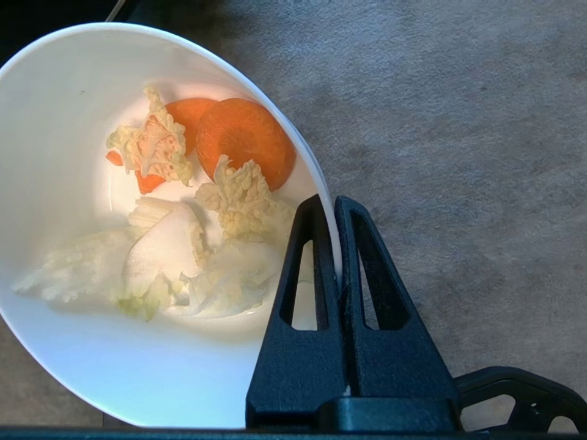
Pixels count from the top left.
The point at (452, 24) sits 26.0 inches from the camera.
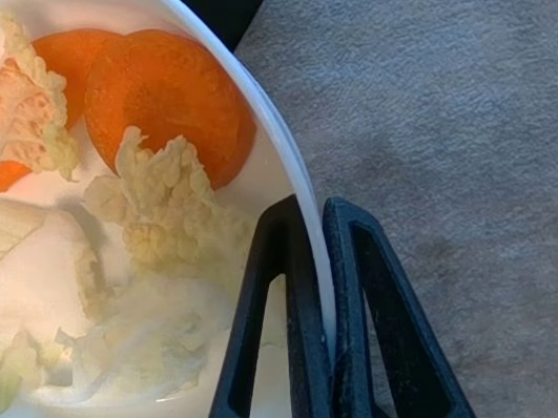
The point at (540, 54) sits 27.2 inches from the camera.
